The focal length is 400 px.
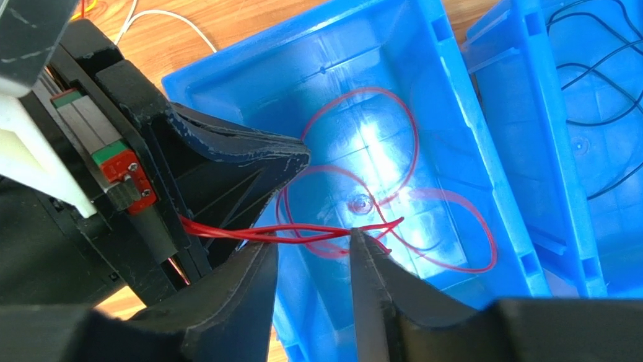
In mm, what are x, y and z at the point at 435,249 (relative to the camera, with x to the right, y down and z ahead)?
(94, 57, 330)

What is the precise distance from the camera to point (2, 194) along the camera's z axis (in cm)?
10.4

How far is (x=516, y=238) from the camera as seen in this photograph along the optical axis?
218mm

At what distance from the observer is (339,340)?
0.323 meters

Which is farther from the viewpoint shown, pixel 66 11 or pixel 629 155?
pixel 629 155

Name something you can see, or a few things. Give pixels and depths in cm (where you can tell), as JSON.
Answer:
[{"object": "black cable", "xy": [637, 103]}, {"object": "bin", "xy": [443, 91], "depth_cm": 22.6}]

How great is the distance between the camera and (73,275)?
11.3cm

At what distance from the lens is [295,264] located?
0.310m

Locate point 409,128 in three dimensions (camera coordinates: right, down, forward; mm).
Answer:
(70, -41, 321)

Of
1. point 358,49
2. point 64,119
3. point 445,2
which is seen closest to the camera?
point 64,119

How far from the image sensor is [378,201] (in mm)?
327

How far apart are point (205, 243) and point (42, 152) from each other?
85mm

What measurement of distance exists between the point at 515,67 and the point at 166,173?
20.5cm

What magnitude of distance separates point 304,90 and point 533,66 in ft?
0.542

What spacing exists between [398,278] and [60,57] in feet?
0.344

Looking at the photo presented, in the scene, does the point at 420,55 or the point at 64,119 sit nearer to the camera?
the point at 64,119

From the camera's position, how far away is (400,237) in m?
0.330

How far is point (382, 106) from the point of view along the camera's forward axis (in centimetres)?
31.9
